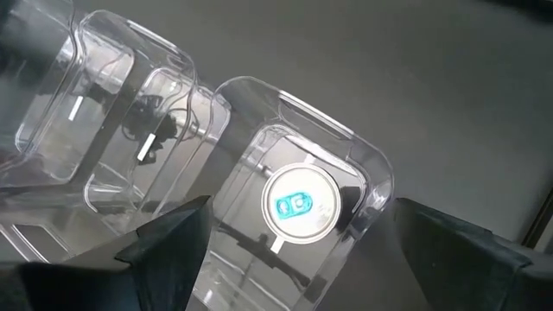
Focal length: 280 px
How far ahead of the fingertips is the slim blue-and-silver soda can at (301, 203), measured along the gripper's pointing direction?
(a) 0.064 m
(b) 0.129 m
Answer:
a
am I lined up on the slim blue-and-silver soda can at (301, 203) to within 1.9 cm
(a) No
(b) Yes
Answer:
a
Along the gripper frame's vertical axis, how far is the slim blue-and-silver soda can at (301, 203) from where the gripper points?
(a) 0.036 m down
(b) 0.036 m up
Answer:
a
